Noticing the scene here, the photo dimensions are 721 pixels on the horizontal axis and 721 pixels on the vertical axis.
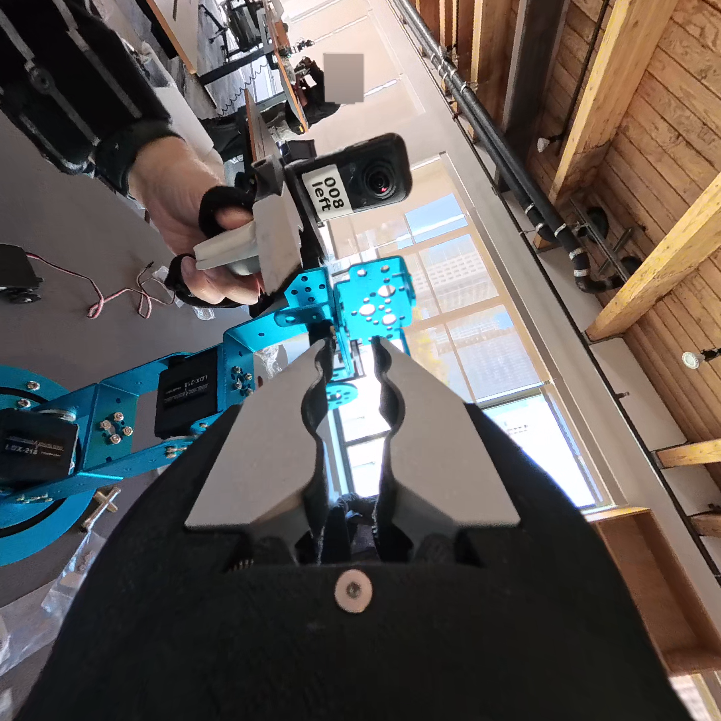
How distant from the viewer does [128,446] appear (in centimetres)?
19.6

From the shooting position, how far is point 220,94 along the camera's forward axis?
4.268m

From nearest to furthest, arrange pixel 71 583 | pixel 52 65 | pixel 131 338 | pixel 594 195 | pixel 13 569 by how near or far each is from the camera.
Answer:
pixel 52 65 → pixel 13 569 → pixel 71 583 → pixel 131 338 → pixel 594 195

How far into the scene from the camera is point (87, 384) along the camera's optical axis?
335 mm

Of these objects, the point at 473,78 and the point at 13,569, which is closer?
the point at 13,569

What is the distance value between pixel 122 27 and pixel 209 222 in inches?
72.57

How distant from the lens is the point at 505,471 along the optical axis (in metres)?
0.074

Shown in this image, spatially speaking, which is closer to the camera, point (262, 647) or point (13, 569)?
point (262, 647)

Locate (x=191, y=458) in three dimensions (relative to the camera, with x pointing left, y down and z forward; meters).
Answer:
(0.041, 0.024, 0.077)

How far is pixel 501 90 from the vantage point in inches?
159.52

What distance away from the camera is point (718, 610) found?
2247 mm

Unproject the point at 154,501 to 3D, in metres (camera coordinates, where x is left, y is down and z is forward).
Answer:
(0.044, 0.030, 0.067)

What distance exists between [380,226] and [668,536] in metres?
4.569

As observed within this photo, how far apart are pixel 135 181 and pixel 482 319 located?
406.2cm

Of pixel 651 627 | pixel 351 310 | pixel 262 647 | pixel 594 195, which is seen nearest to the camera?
pixel 262 647

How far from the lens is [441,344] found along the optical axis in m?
3.980

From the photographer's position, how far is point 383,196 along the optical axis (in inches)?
9.81

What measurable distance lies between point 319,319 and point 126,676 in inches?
5.08

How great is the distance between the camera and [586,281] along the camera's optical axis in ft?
9.206

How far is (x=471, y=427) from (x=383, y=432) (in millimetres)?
3757

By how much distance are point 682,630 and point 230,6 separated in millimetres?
8297

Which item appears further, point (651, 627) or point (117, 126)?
point (651, 627)

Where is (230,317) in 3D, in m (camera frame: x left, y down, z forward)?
(0.273, -0.092, 0.673)
